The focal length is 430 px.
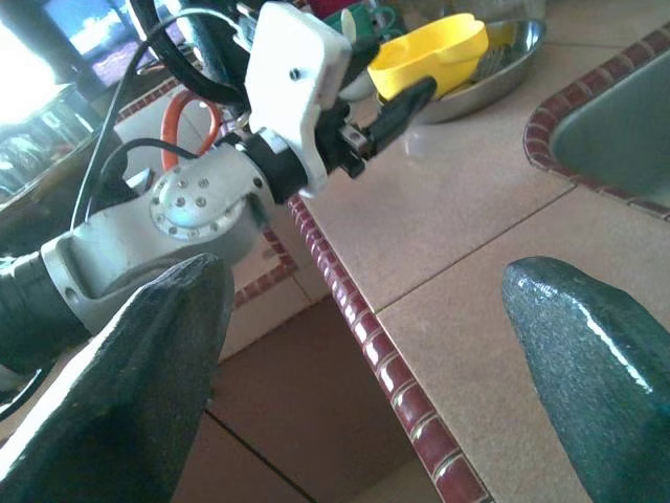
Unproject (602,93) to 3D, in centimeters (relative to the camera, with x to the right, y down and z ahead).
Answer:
(20.4, -11.6, 31.9)

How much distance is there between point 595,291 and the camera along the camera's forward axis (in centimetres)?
7.2

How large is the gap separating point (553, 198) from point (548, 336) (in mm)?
191

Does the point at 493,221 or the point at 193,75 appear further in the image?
the point at 193,75

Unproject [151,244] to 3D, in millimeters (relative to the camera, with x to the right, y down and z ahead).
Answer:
(-95, -1, 219)

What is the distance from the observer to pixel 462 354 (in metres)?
0.198

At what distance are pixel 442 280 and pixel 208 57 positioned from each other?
1.500ft

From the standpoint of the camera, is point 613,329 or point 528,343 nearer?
point 613,329

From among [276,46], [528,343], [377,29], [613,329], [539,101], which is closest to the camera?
[613,329]

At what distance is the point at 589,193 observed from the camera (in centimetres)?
23.4

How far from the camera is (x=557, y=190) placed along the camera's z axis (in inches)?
9.76

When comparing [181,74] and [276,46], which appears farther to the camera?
[181,74]

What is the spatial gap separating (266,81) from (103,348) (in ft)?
0.642

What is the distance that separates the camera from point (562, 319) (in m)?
0.075

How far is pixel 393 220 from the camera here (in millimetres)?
305

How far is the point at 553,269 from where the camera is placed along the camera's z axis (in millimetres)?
84

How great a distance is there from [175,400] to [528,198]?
241 mm

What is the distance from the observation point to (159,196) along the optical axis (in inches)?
8.90

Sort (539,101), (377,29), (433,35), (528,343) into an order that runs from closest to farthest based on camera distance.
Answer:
1. (528,343)
2. (539,101)
3. (433,35)
4. (377,29)

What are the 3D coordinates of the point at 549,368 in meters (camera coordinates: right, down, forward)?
(0.041, 0.024, 0.081)

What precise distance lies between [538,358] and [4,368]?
242mm

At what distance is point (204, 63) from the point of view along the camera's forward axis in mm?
550

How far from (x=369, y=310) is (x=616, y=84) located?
26.1cm
